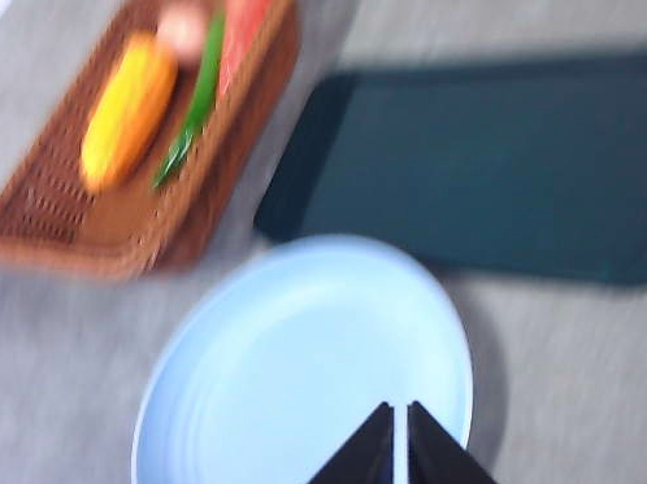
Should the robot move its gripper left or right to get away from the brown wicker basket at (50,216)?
right

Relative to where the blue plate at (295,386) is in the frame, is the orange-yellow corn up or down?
up

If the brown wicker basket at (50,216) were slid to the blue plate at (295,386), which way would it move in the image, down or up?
down

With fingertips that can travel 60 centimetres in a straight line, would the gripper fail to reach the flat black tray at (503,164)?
no

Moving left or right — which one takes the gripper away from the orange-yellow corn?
right

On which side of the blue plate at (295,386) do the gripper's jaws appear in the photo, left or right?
right

